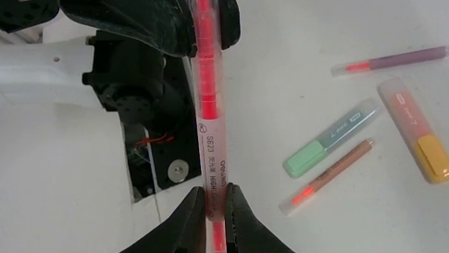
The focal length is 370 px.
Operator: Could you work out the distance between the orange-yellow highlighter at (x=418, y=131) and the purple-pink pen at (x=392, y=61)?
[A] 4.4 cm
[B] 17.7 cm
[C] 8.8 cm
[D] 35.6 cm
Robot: C
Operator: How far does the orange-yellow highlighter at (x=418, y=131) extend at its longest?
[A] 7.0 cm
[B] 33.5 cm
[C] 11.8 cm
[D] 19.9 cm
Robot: C
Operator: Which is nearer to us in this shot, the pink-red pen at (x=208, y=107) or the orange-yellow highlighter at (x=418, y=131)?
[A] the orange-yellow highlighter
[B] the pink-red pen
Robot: B
